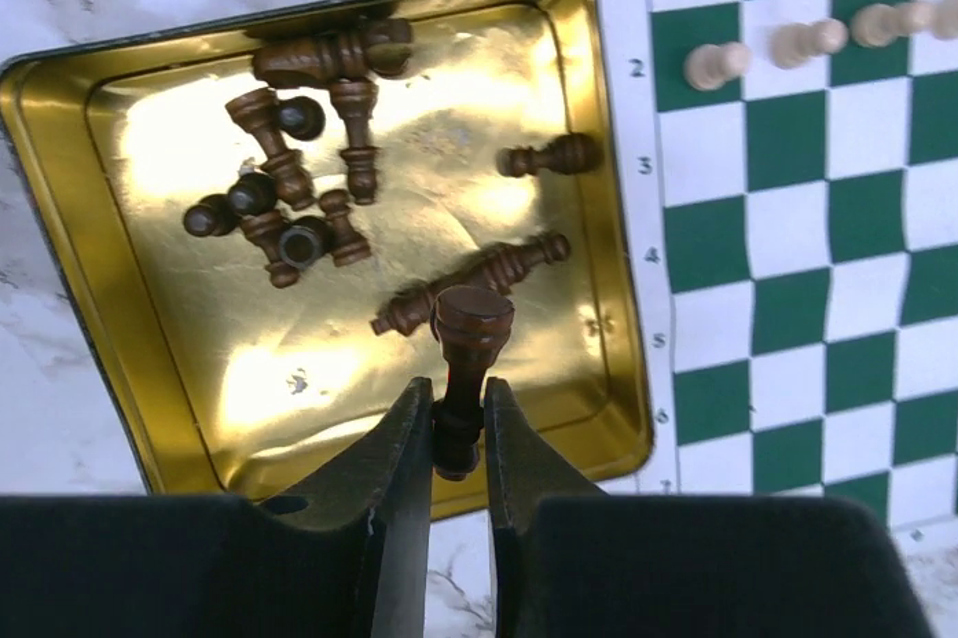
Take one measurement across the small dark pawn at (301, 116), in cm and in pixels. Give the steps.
Actual size ≈ 1.4 cm
Edge pixels: (301, 96), (301, 140)
Apparent size = 140 - 96 = 44 px
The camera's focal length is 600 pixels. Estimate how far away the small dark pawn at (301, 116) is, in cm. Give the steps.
Depth = focal length · actual size / apparent size = 600 · 1.4 / 44 = 19.1 cm
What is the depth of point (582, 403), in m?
0.26
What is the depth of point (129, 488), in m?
0.24
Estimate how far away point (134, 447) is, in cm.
18.5
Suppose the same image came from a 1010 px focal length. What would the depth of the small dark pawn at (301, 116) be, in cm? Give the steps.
Depth = focal length · actual size / apparent size = 1010 · 1.4 / 44 = 32.1 cm
